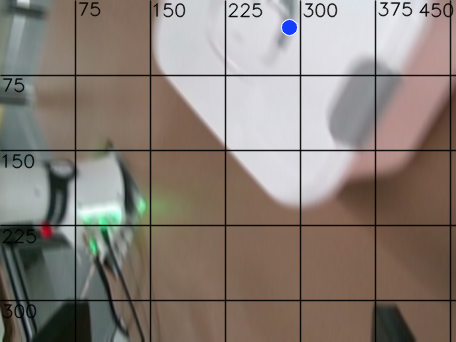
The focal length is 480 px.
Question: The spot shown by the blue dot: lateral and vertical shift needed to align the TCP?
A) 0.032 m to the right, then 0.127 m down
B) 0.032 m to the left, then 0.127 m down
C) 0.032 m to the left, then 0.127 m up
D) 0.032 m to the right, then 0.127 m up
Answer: D) 0.032 m to the right, then 0.127 m up

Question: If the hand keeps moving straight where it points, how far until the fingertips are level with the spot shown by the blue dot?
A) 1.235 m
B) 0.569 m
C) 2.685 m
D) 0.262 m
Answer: D) 0.262 m

